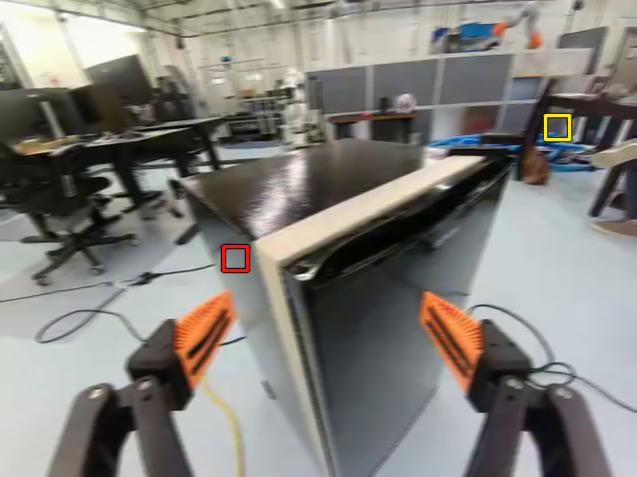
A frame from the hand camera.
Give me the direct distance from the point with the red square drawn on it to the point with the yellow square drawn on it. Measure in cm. 455.2
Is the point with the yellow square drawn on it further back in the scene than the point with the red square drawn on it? Yes
